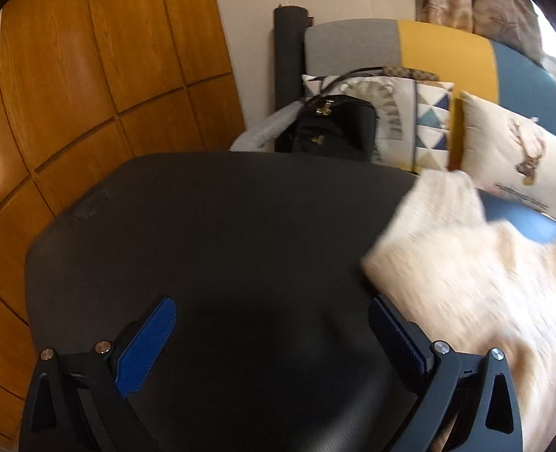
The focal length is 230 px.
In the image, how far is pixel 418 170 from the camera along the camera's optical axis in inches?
25.00

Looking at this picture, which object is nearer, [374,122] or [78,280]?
[78,280]

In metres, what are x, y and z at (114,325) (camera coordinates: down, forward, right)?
(0.113, 0.200, -0.184)

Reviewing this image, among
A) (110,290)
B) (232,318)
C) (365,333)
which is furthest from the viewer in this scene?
(110,290)

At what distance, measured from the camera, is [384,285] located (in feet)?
0.581

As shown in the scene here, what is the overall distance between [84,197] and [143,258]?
517mm

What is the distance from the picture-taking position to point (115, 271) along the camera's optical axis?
26.6cm

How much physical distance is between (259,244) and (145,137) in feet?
2.716

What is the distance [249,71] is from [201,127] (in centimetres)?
44.0

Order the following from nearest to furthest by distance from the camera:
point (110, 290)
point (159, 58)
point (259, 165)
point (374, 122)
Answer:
point (110, 290) < point (259, 165) < point (374, 122) < point (159, 58)

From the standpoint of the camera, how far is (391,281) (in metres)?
0.171

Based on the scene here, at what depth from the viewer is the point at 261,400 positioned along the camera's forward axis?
0.136 metres

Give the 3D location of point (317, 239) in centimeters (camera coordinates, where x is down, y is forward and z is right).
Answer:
(1.5, 24.8, 4.2)

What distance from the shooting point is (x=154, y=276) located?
0.248m

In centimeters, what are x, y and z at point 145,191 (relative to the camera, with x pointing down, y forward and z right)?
(-7.5, 43.7, -28.2)

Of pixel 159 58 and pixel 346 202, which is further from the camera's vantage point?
pixel 159 58

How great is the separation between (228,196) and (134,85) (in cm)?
76.5

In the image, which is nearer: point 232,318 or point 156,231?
point 232,318

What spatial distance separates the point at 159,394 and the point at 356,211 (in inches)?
11.16

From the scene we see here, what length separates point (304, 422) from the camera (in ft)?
0.386

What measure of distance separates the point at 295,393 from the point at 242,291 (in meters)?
0.109

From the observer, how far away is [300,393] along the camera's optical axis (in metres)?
0.136

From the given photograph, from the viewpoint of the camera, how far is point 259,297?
0.683 ft
